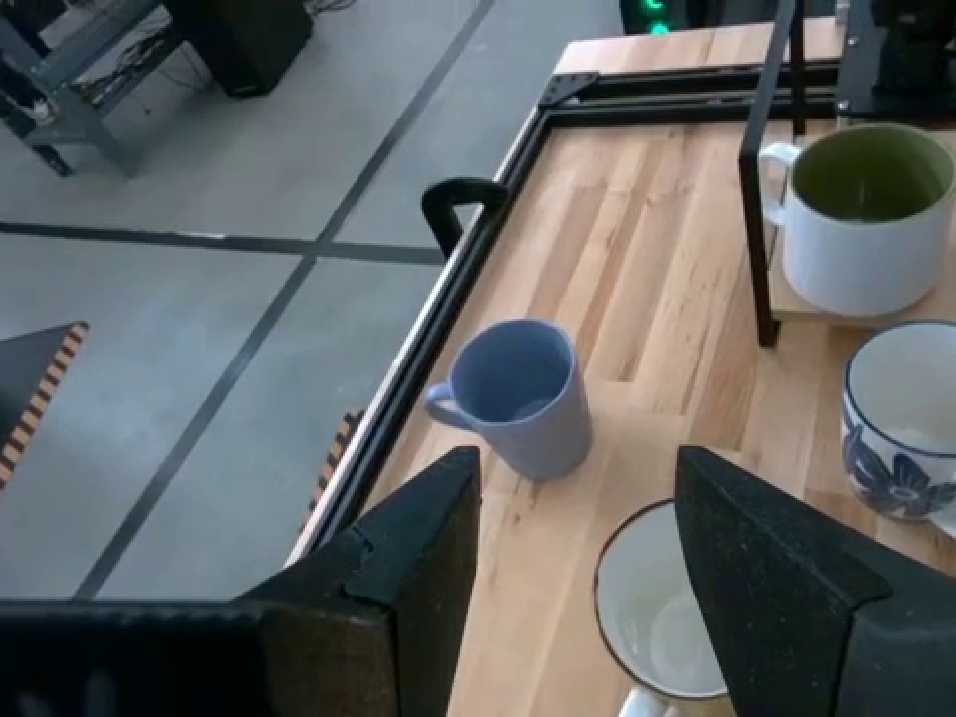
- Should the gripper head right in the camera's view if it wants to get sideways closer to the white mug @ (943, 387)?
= yes
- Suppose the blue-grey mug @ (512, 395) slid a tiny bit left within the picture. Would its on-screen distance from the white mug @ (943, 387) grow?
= yes
